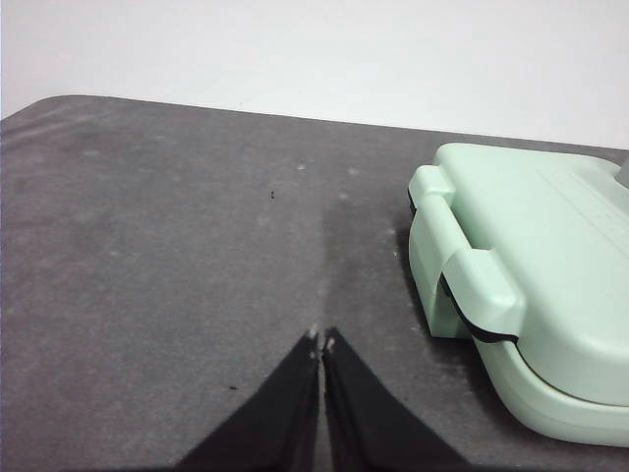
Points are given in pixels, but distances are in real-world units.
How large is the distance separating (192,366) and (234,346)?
0.028m

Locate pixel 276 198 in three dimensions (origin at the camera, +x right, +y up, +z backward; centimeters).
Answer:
(-4.7, 4.0, -45.9)

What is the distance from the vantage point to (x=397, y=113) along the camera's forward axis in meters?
0.705

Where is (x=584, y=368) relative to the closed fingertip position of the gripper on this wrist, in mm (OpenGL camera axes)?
(113, -28, -73)

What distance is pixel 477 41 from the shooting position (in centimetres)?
65.4

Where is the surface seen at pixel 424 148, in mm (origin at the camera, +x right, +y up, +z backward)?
(144, 124, -630)

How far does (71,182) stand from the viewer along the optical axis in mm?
444

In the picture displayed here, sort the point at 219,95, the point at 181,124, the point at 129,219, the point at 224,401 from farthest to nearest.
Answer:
the point at 219,95 > the point at 181,124 > the point at 129,219 > the point at 224,401

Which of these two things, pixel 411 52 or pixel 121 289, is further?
pixel 411 52

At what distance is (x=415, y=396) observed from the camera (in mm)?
263

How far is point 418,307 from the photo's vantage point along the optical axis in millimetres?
333

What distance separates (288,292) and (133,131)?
1.232 ft

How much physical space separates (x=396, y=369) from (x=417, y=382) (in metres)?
0.014

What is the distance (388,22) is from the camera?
0.638m

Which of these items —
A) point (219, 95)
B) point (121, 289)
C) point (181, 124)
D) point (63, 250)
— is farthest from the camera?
point (219, 95)

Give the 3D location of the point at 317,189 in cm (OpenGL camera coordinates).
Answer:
(-0.4, 5.2, -48.7)

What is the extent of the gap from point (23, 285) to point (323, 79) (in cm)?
50.2

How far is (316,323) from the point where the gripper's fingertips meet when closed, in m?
0.187

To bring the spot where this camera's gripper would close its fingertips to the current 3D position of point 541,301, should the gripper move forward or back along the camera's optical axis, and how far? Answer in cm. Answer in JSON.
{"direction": "forward", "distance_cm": 9.2}

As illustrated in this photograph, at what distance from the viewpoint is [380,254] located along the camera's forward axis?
1.277 feet

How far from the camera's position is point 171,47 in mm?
648

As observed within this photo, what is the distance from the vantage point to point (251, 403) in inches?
3.28

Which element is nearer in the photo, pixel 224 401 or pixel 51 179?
pixel 224 401

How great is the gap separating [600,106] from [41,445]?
2.672 feet

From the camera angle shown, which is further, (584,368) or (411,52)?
(411,52)

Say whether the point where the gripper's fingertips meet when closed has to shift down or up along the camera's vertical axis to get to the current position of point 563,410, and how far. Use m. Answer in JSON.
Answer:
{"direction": "down", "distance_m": 0.051}

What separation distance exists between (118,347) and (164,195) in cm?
20.3
